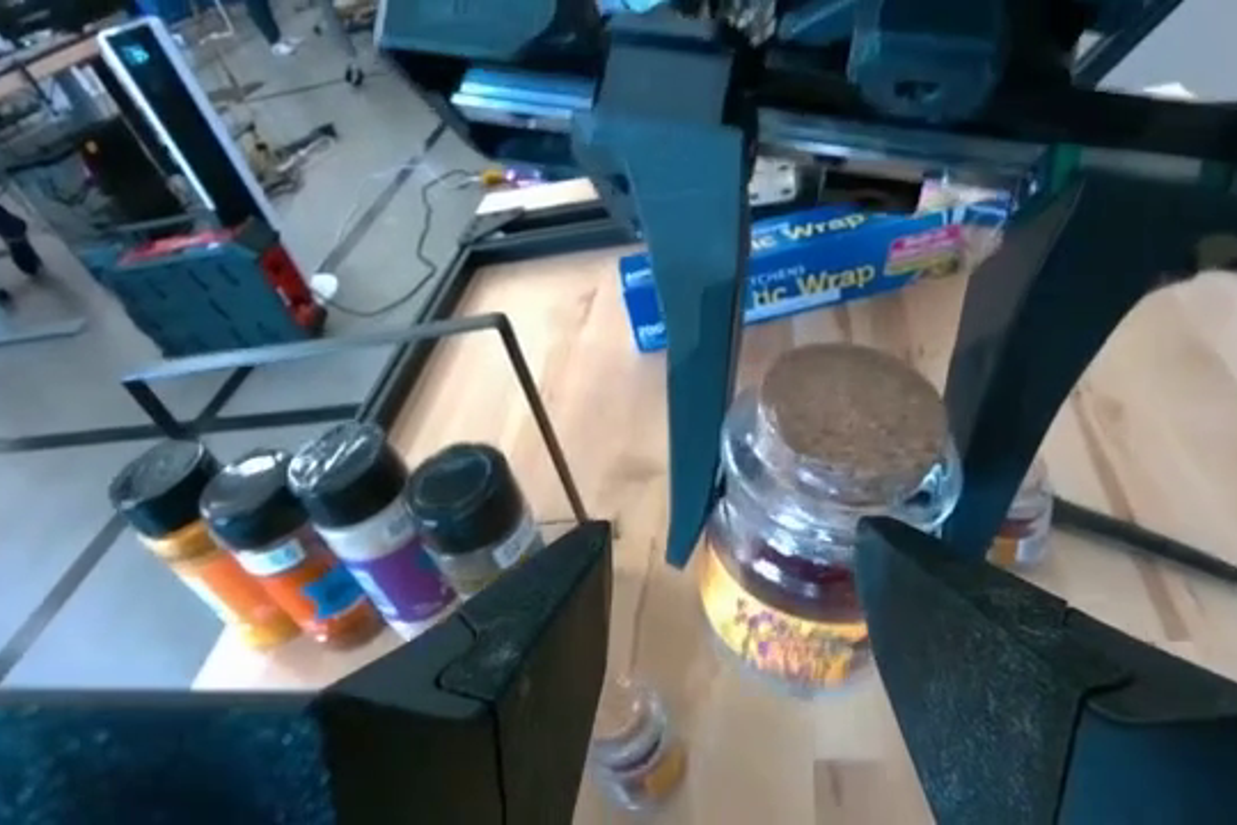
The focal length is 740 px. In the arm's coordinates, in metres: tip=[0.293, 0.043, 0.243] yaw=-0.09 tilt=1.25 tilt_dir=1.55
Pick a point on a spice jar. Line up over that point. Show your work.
Spice jar: pixel (257, 516)
Where the gripper would land: (763, 638)
Offset right in the picture ≈ -0.213 m
Offset up in the picture ≈ 0.143 m
Picture right, in the arm's axes = (cos(yaw), sin(yaw)) = (cos(-0.09), sin(-0.09)) = (0.996, -0.090)
Picture up, in the arm's axes = (-sin(yaw), cos(yaw)) = (0.090, 0.996)
Move = offset right × picture right + offset up × picture up = -0.213 × (0.996, -0.090) + 0.143 × (0.090, 0.996) = (-0.199, 0.162) m
New position = tip + move = (0.293, 0.043) + (-0.199, 0.162) = (0.094, 0.205) m
Length of the move = √((-0.199)² + 0.162²) = 0.257 m
Lined up before the move (within 0.02 m)? 0.257 ≥ 0.02, so no
